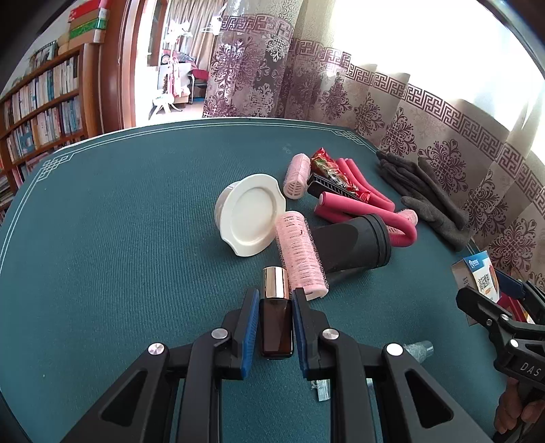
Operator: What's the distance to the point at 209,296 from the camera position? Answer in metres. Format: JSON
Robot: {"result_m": 0.144}
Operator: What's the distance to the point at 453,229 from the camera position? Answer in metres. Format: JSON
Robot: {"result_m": 0.251}
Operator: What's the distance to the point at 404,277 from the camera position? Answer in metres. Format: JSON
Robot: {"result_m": 0.195}
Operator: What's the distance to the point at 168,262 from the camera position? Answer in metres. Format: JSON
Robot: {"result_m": 0.152}
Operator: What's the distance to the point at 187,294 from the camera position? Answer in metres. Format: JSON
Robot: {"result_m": 0.141}
